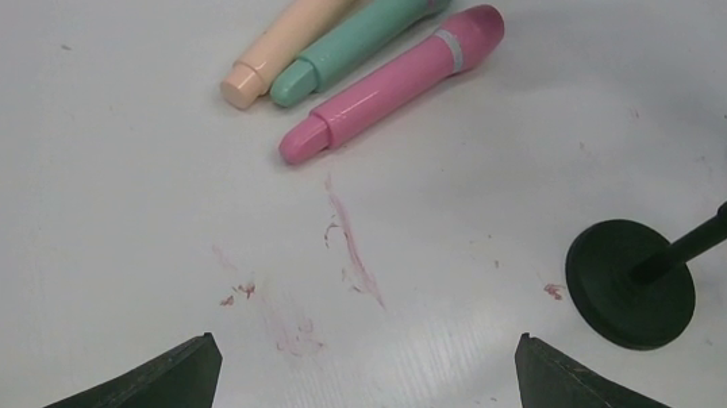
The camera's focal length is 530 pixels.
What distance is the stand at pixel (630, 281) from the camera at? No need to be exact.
16 inches
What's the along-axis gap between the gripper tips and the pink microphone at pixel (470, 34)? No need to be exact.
14 inches
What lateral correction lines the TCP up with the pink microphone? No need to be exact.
Right: 3 inches
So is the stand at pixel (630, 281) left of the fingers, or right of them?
Right
